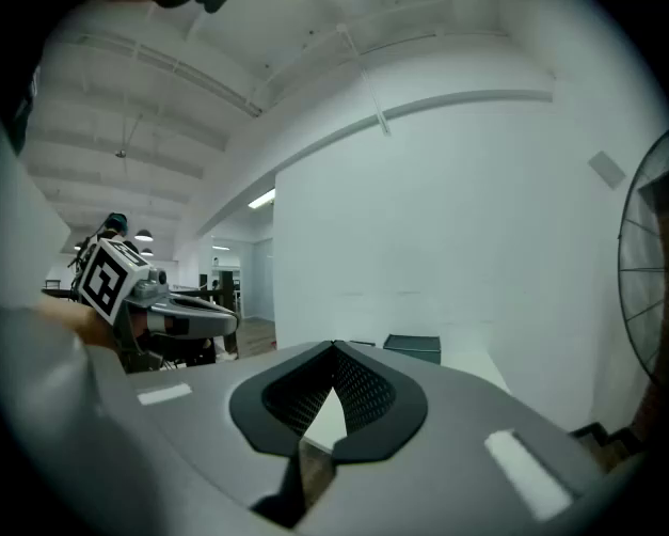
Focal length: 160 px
Tell me how far into the scene the box at (412, 346) sits, measured from the camera. Round it.
0.60 meters.

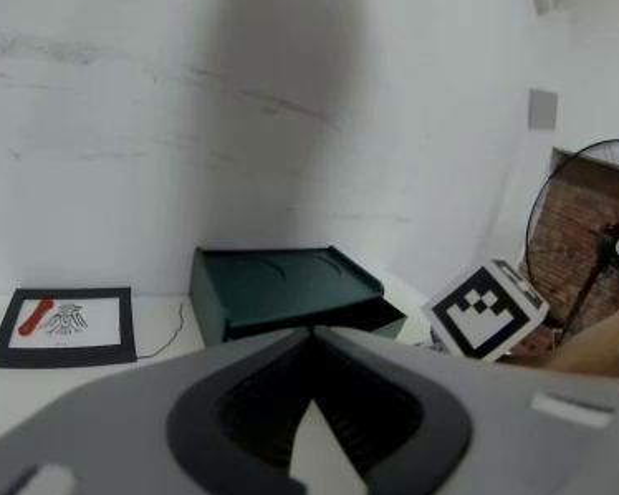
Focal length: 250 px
Tell me how far into the scene the box at (275, 285) sits, measured from the camera. Round it.
0.31 meters.

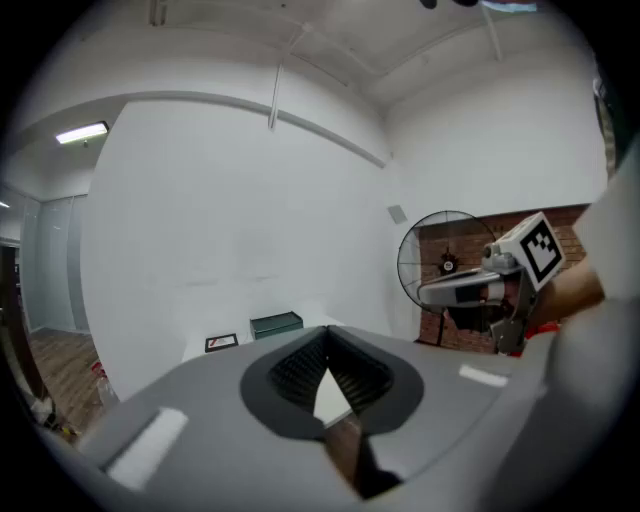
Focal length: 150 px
Tell me how far into the scene the box at (275, 324) sits, measured from the camera. Round it.
0.67 meters.

